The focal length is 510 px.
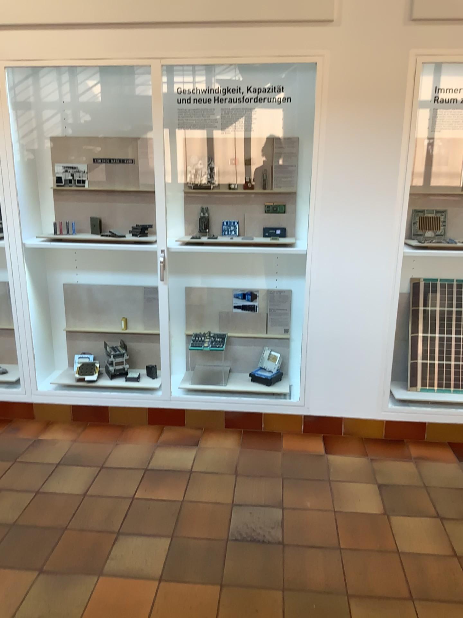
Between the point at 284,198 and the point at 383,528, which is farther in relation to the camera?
the point at 284,198

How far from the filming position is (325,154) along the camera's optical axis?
9.09 ft

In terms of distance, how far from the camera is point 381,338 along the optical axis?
2998 millimetres

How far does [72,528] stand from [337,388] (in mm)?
1661

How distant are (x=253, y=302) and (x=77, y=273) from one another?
47.5 inches

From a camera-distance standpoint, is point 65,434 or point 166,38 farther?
point 65,434

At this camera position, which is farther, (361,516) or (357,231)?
(357,231)

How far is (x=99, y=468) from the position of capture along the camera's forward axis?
9.19ft

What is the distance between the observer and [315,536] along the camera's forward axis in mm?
2305

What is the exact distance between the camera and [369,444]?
3.06 metres

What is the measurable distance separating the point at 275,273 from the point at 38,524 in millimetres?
1969

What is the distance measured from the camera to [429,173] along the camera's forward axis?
309cm

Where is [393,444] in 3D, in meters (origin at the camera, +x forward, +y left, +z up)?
(3.07, -0.97, -0.85)

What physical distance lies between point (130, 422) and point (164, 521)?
97cm

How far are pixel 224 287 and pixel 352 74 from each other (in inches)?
57.8

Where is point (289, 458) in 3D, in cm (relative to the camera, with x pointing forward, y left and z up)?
(292, -33, -89)

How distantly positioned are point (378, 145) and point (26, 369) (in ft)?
8.29

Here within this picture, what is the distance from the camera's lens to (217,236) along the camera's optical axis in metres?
3.17

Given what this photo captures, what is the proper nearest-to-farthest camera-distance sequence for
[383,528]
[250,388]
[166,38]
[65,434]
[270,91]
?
1. [383,528]
2. [166,38]
3. [270,91]
4. [65,434]
5. [250,388]

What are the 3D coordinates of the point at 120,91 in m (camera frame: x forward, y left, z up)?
(3.14, 0.67, 1.29)

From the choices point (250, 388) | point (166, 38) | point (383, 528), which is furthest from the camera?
point (250, 388)

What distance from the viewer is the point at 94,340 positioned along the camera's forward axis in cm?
356

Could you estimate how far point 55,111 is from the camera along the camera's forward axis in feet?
10.5
